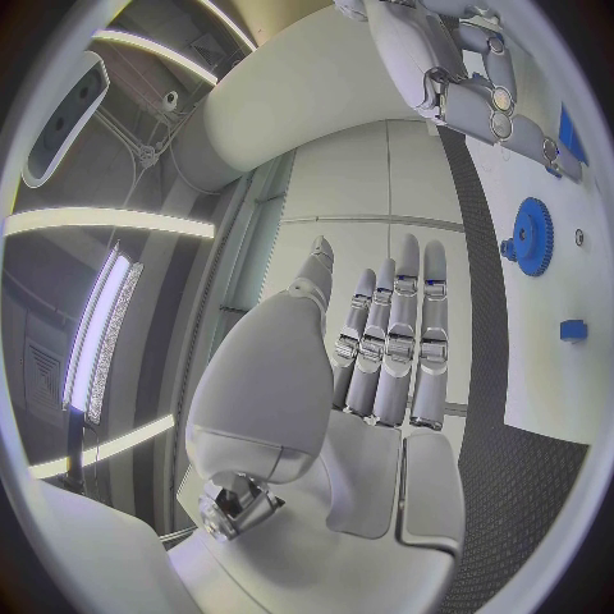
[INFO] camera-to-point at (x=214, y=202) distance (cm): 202
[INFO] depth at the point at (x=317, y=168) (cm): 135
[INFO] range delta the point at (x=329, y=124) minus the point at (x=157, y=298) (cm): -40
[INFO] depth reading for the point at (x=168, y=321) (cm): 164
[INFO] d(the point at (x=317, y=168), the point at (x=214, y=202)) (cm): 157
